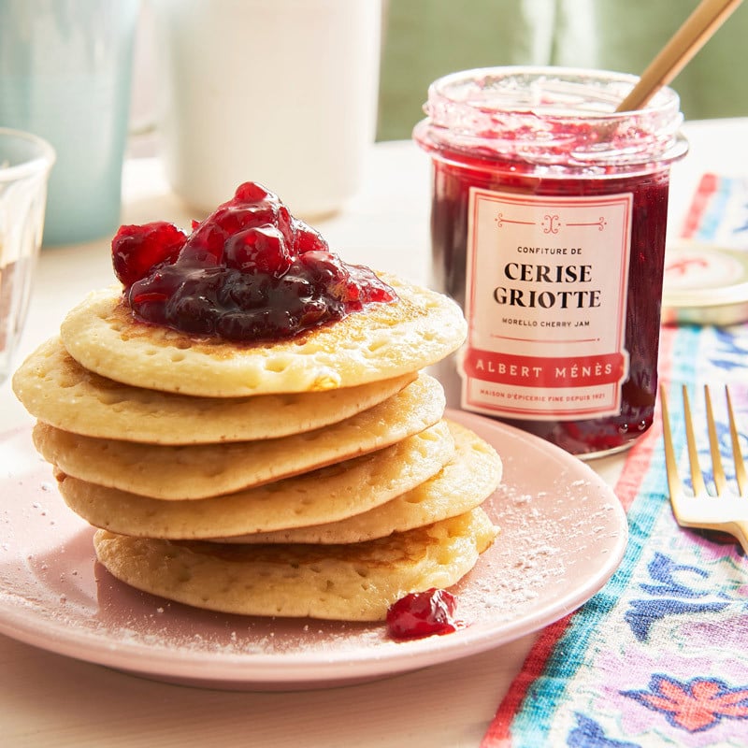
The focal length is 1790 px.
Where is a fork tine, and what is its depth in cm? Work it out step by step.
Pixel: (669, 450)
Opposite edges: (661, 384), (674, 499)
Span in the image = sqrt((674 - 661)**2 + (499 - 384)**2) = 116 px
Physical span ~ 3.2 cm
Distance = focal length * physical span / span in the image = 1790 * 3.2 / 116 = 49.4 cm
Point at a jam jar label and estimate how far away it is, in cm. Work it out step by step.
Pixel: (546, 305)
Opposite edges: (539, 419), (552, 196)
Span in the image = sqrt((552 - 539)**2 + (419 - 196)**2) = 223 px
Physical span ~ 6.4 cm
Distance = focal length * physical span / span in the image = 1790 * 6.4 / 223 = 51.4 cm
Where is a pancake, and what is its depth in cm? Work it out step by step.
Pixel: (237, 456)
Opposite edges: (61, 470), (439, 417)
Span in the image = sqrt((439 - 61)**2 + (470 - 417)**2) = 382 px
Physical span ~ 8.9 cm
Distance = focal length * physical span / span in the image = 1790 * 8.9 / 382 = 41.7 cm
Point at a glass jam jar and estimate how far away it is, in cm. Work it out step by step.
Pixel: (553, 247)
Opposite edges: (534, 67), (573, 452)
Span in the image = sqrt((573 - 534)**2 + (452 - 67)**2) = 387 px
Physical span ~ 11.0 cm
Distance = focal length * physical span / span in the image = 1790 * 11.0 / 387 = 50.9 cm
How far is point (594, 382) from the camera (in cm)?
51.5
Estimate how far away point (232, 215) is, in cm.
44.2
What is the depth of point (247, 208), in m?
0.444
